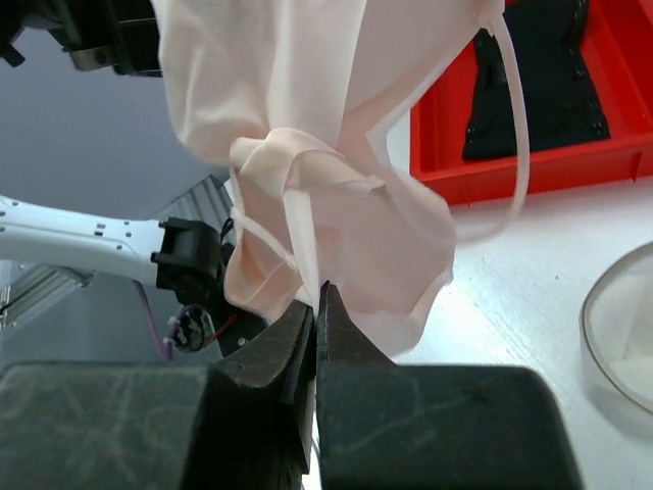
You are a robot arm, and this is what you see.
- Can you measure pixel (40, 121) to pixel (274, 23), in cm? Round it. Format: JSON
- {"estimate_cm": 63}
- how far away is pixel (617, 456) from the camera in this shot
(Unit: cm) Round it. Format: JSON
- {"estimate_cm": 33}
- Guess how far pixel (151, 146) is from the lens. (Unit: cm) Round it. Format: JSON
- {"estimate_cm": 69}
- Based on this photo, what's the distance between pixel (554, 226) and pixel (525, 316), in cm? Round it. Format: JSON
- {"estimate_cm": 12}
- I need to know if pixel (525, 316) is closer than 100 centimeters to the camera. Format: JSON
- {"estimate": true}
